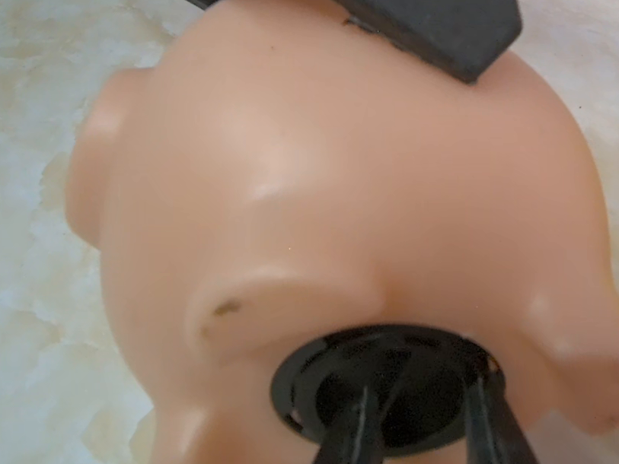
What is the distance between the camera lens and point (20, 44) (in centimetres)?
29.1

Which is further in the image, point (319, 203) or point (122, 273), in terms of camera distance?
point (122, 273)

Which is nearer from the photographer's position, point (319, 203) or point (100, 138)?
point (319, 203)

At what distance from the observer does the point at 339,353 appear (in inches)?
3.39

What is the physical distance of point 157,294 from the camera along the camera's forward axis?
9.6 cm

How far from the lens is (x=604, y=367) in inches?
3.23

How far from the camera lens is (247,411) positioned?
4.02 inches

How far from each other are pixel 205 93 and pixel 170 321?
0.036 meters

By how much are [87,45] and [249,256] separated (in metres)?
0.255

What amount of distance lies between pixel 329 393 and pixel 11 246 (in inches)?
6.16

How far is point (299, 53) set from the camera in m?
0.087

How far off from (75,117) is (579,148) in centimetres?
22.7

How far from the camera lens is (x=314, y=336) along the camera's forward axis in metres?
0.085

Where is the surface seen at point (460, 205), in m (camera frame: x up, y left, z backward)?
(0.004, -0.024, -0.081)

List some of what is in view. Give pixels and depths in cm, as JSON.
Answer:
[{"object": "plug", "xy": [295, 383], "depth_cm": 9.2}]

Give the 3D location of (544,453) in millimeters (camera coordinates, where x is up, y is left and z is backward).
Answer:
(-60, -69, -152)

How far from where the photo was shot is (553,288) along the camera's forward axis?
3.24 inches
